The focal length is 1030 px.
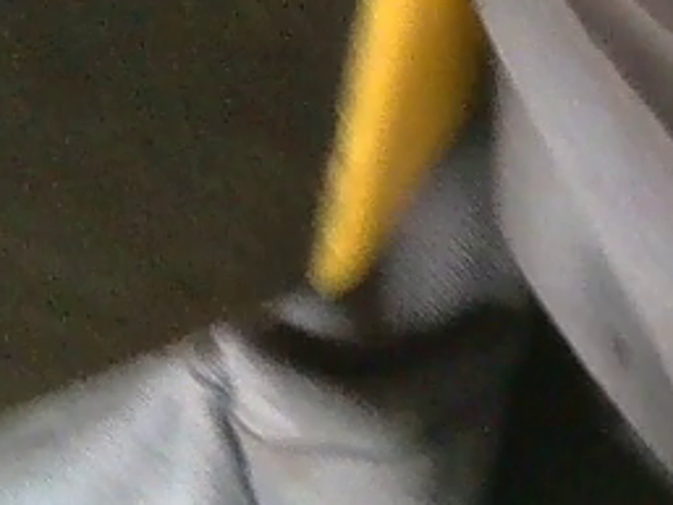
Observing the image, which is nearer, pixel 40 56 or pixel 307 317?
pixel 40 56

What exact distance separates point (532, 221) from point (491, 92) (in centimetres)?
1.7

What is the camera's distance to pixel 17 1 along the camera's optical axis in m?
0.07

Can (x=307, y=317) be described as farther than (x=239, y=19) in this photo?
Yes

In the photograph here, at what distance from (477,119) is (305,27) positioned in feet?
0.11

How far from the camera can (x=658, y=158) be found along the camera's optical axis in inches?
3.22

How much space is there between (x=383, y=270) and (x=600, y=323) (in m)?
0.03

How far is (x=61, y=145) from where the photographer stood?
75 millimetres

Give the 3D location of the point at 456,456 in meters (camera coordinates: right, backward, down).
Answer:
(0.014, -0.119, 0.024)

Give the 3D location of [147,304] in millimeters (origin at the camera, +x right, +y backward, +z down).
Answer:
(-15, -85, 4)

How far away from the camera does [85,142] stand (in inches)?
2.99

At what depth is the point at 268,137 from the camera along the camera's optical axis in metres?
0.08

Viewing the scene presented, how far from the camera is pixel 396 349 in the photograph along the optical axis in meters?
0.12

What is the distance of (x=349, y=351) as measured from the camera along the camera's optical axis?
115 mm

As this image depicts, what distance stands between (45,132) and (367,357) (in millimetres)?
51

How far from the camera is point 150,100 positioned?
0.08 m

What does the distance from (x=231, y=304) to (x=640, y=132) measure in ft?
0.12

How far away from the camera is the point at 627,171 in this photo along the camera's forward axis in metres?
0.08

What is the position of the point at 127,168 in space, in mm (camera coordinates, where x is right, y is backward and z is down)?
(-15, -79, -6)

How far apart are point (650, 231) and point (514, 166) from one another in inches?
0.83
